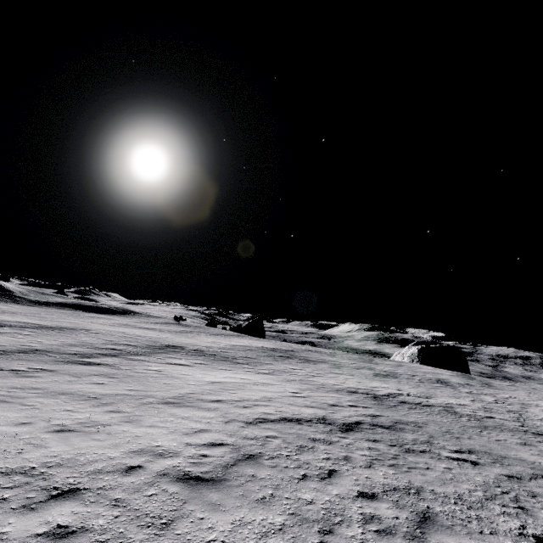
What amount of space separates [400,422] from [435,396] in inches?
481

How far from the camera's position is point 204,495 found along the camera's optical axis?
5332 millimetres

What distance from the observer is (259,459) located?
23.6 ft

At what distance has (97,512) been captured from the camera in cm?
450

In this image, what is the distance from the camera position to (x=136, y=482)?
5.47m

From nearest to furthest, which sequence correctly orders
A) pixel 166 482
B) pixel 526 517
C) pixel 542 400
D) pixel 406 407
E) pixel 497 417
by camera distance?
pixel 166 482, pixel 526 517, pixel 406 407, pixel 497 417, pixel 542 400

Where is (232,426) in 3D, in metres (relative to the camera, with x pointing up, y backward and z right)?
(-5.32, -9.34, -1.36)

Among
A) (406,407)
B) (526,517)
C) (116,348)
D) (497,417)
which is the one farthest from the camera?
(116,348)

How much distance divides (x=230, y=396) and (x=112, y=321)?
154 feet

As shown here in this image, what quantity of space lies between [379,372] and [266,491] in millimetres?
33085

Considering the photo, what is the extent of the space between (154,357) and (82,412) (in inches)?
554

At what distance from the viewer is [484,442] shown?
1166 cm

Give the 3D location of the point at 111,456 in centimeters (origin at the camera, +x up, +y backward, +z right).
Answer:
(-432, -636, -375)

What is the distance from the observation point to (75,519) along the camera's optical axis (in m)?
4.29

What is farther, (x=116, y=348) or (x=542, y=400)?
(x=542, y=400)

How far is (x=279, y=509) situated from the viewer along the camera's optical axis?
523cm

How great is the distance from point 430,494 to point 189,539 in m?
5.86

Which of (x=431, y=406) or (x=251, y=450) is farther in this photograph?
(x=431, y=406)

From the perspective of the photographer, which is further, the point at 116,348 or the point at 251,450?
the point at 116,348

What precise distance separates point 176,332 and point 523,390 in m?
51.4

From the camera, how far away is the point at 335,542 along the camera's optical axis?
180 inches

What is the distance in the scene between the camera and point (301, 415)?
11828 millimetres

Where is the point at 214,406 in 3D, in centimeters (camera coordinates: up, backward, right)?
(-566, -1136, -240)
